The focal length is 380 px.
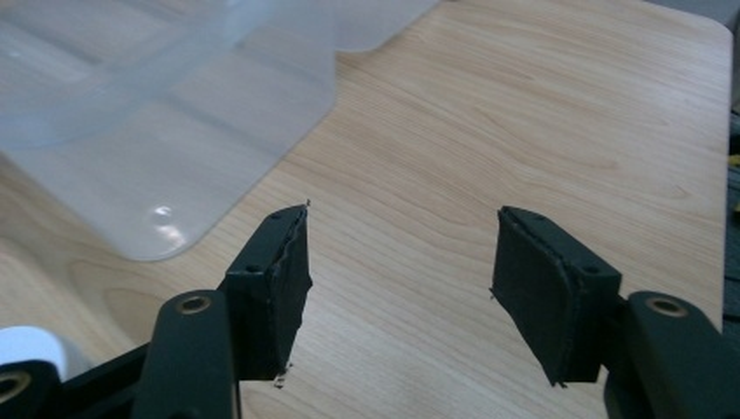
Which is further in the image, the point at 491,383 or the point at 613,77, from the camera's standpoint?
the point at 613,77

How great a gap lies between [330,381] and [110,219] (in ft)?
0.392

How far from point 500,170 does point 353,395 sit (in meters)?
0.156

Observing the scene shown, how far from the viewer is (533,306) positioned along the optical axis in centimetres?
8.3

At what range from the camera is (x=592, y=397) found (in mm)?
161

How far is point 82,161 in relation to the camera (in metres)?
0.134

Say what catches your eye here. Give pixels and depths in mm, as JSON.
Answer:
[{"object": "jar", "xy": [28, 350], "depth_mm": 118}]

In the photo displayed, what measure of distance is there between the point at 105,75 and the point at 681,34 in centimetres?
43.8

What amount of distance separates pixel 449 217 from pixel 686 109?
0.211 metres

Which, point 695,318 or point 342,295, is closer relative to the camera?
point 695,318

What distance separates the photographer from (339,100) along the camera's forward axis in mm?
270

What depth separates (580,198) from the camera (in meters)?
0.225

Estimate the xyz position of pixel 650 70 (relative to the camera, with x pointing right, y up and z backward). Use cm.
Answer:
(22.6, 11.2, -30.3)

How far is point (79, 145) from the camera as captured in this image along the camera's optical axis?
0.128 m

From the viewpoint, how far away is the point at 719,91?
0.288m

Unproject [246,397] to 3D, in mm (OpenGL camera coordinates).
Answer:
(-51, -79, -159)

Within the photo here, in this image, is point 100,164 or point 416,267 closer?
point 100,164

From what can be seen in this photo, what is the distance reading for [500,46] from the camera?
12.53 inches
